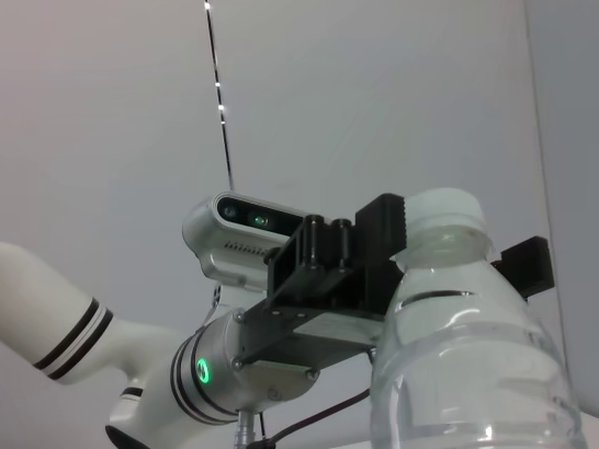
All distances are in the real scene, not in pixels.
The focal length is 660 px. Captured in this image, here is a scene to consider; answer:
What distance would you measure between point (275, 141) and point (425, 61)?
214 mm

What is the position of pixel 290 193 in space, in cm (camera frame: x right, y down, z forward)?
(-1.1, -3.7, 78.9)

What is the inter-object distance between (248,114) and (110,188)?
0.580 ft

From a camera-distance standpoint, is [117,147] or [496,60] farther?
[496,60]

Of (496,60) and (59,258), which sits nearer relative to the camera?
(59,258)

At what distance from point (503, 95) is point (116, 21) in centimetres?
47.2

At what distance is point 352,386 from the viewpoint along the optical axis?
2.641 feet

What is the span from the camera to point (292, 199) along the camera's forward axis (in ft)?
2.589

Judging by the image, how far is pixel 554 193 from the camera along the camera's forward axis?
829 millimetres

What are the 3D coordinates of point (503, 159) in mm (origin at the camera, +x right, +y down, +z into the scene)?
(259, -83, 839)

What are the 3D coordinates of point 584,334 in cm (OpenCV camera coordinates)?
(34.8, 13.5, 80.4)

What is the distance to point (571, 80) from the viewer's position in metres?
0.769

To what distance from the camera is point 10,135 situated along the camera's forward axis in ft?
2.377

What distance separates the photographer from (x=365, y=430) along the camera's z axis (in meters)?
0.810

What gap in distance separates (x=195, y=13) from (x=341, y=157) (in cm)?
23.3

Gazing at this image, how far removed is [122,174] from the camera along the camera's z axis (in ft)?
2.455

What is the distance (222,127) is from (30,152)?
20.5cm

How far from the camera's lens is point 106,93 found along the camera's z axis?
74.5 cm

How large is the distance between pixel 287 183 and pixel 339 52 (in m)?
0.171

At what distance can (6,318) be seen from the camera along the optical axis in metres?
0.448
